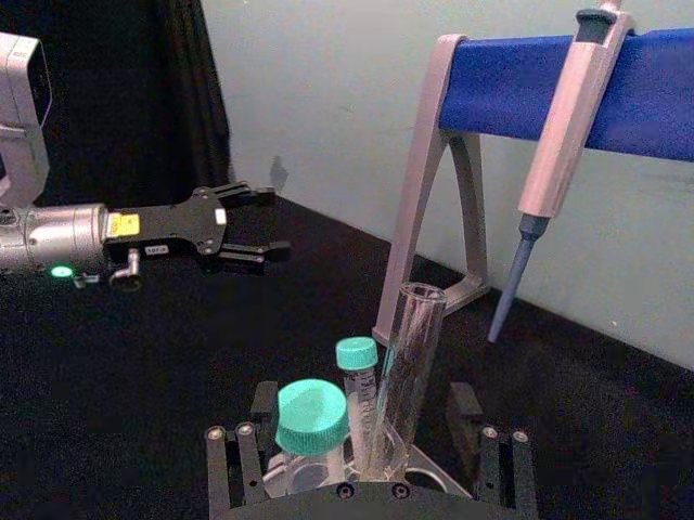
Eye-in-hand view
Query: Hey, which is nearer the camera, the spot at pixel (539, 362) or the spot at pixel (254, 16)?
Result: The spot at pixel (539, 362)
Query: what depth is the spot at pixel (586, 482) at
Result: 28 centimetres
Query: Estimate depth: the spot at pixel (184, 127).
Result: 91 centimetres
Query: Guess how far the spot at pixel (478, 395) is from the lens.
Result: 35 centimetres
